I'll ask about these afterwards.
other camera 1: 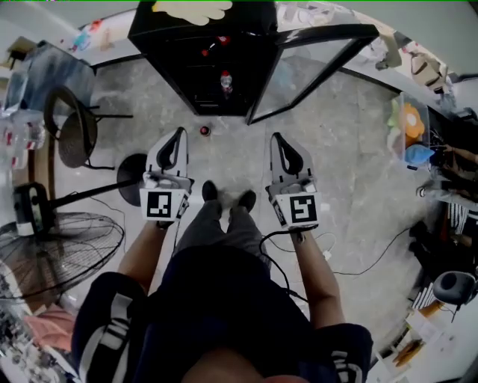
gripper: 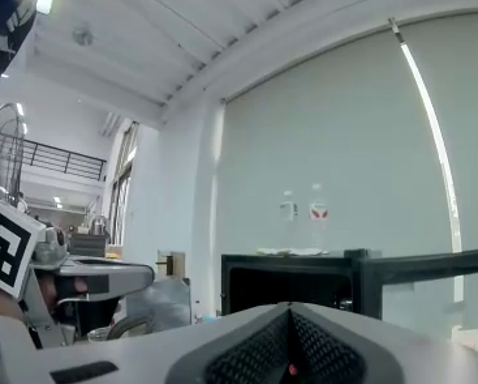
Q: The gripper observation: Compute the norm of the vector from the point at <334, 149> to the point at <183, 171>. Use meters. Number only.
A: 1.54
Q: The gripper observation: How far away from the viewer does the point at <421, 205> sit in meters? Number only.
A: 0.70
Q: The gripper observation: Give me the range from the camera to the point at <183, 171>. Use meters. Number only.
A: 2.12
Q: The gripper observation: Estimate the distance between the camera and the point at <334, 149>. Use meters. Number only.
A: 1.14
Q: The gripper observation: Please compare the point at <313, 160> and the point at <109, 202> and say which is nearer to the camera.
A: point at <313, 160>
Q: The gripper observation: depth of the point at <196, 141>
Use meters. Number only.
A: 2.07
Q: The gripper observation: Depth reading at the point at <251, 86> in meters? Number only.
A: 1.94
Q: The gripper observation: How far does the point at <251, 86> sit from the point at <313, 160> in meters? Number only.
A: 1.18
